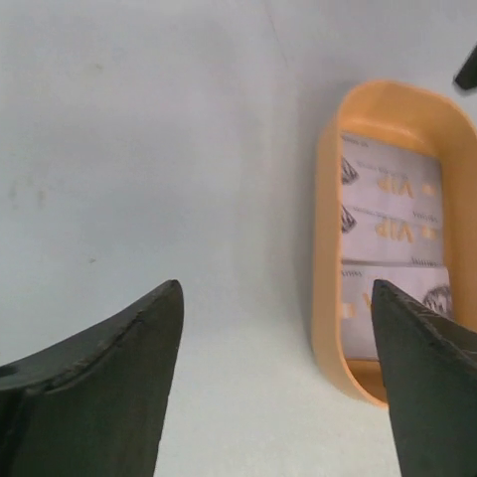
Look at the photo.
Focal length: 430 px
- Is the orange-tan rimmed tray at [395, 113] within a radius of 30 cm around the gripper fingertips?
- Yes
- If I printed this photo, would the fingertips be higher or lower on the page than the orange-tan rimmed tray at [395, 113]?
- Lower
